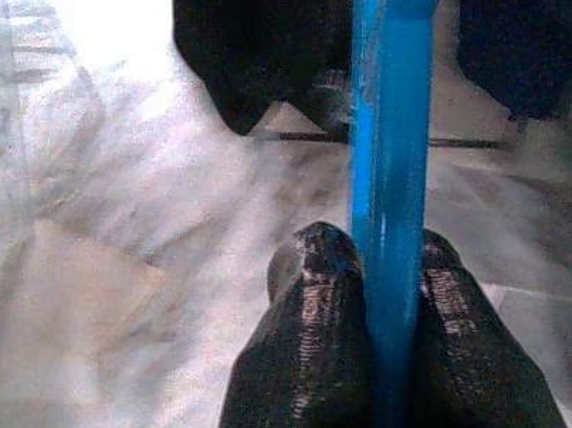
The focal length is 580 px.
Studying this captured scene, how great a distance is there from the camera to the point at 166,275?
3.314 feet

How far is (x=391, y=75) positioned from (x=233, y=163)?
115.3 cm

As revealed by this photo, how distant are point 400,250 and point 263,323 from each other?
20 millimetres

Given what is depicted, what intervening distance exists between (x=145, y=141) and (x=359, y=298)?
1.25 m

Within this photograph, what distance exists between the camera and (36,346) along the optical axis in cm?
92.8

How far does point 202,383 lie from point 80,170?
22.26 inches

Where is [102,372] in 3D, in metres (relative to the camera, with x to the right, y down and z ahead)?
(-0.282, 0.246, 0.892)

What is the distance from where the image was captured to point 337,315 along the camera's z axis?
65 millimetres

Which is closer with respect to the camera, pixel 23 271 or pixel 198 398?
pixel 198 398

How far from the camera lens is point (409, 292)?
6.4 cm

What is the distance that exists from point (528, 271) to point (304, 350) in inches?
39.79

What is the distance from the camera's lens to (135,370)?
0.89 meters

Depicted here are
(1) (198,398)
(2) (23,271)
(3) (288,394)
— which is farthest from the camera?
(2) (23,271)

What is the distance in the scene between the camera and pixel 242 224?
1.08m

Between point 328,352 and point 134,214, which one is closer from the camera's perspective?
point 328,352

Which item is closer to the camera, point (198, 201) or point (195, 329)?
point (195, 329)

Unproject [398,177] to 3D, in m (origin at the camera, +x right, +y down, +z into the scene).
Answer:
(0.012, -0.004, 0.061)

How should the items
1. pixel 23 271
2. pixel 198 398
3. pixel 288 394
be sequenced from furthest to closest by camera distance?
pixel 23 271 → pixel 198 398 → pixel 288 394

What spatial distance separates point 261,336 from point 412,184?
0.97 inches

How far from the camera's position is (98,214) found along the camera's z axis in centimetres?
111.7

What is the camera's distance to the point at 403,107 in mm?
61

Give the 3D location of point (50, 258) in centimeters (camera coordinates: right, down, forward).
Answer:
(-42.1, 8.1, 104.7)

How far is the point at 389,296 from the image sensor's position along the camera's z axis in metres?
0.06
